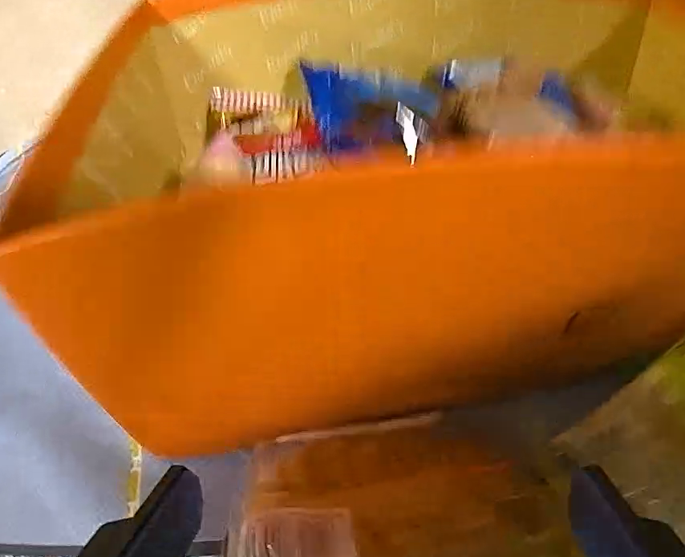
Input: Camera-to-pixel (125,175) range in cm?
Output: roughly 18.8 cm
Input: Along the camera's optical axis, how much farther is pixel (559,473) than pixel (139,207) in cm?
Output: roughly 3.1 cm
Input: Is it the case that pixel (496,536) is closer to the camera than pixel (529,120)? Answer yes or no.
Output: yes
